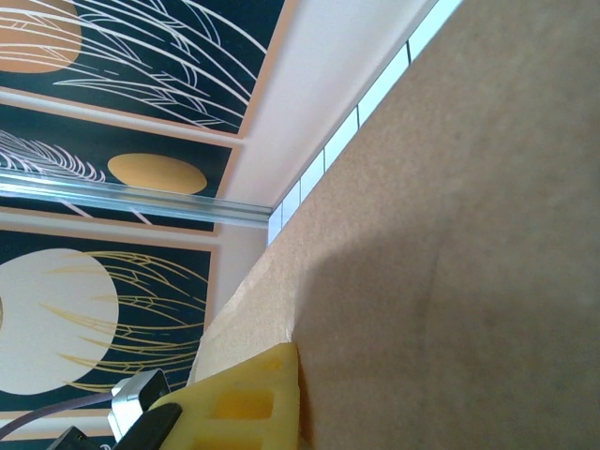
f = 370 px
Prompt: Find the distance between pixel (82,363) and the camera.
Response: 66.0 cm.

Prompt: Tell me the distance from the viewpoint to pixel (438,21).
Response: 30.2 cm.

Prompt: Estimate the camera's range to pixel (295,361).
Response: 8.1 cm.

Prompt: Give the depth of pixel (99,358) relative to the camera.
Response: 67.1 cm.

Prompt: Estimate the camera's range to pixel (202,22).
Response: 38.0 cm.

Prompt: Between pixel (34,233) and pixel (312,302), what's closest to the camera?
Response: Pixel (312,302).

Prompt: Could you tell me how far apart pixel (438,21) and pixel (202,22) really are?
Response: 23.2 cm.

